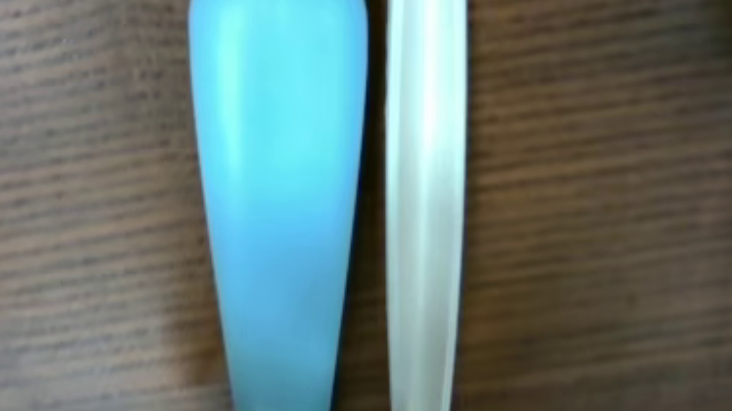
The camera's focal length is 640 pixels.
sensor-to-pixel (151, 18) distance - 83 mm
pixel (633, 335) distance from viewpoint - 109 mm
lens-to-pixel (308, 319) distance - 92 mm
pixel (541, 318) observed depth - 106 mm
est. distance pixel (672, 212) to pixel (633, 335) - 22 mm
